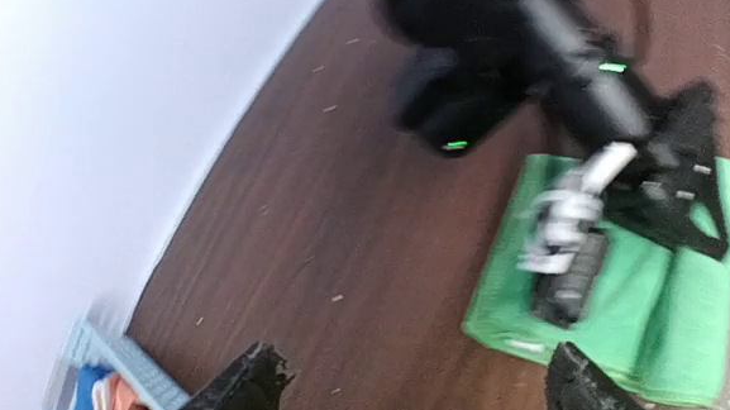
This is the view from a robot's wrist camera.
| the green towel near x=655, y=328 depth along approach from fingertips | 8 centimetres |
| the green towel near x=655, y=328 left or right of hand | right |
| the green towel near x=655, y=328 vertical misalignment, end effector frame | down by 9 centimetres |
